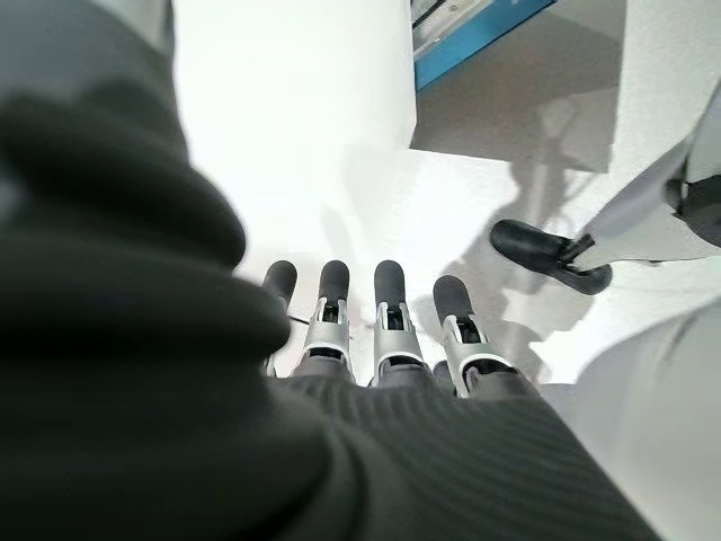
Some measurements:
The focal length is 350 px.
Depth comparison of the surface at [542, 353] and the surface at [646, 134]: the farther is the surface at [646, 134].
Between the surface at [327, 171] and the surface at [508, 426], the lens is nearest to the surface at [508, 426].
As for the surface at [537, 308] and the surface at [483, 191], the farther away is the surface at [483, 191].
Looking through the camera, the surface at [420, 479] is about 5.4 cm away.
